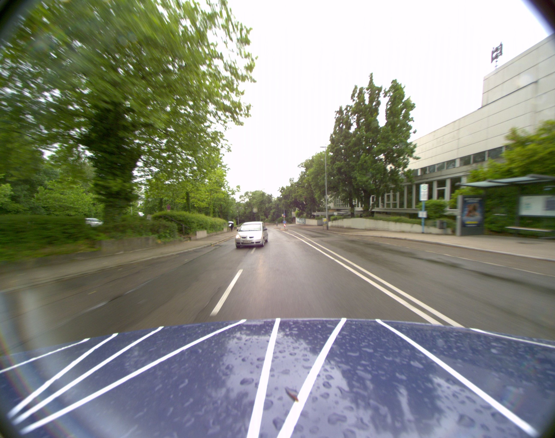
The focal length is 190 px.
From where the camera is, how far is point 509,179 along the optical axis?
1007cm

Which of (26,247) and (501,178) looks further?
(501,178)

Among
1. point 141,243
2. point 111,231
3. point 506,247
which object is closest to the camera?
point 506,247

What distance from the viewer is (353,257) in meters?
8.22

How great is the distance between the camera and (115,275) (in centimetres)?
664

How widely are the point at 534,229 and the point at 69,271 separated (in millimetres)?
19564

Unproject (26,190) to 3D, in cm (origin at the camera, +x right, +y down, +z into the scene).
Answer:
(-5069, -619, 3920)

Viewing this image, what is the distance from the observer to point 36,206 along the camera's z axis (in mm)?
40429

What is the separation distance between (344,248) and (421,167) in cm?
2560

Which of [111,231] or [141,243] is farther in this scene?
[141,243]

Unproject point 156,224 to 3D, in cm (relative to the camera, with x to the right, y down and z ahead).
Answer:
(-818, 21, 1301)

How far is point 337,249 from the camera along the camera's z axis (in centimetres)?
1055

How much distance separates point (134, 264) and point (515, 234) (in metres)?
17.7

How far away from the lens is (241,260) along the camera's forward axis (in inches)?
328

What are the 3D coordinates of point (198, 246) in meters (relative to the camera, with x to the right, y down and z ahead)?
(-5.36, 1.70, 13.00)

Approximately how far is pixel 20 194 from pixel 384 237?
207 feet

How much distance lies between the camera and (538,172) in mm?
8766

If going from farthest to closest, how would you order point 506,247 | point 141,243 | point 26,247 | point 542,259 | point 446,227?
point 446,227 > point 141,243 > point 506,247 > point 26,247 > point 542,259

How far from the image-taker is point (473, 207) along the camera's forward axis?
11.0 metres

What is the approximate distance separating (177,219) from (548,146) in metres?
21.5

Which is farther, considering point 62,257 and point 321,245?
point 321,245

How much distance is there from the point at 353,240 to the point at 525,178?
8.83 meters

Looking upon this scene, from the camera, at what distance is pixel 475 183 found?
11.7 m
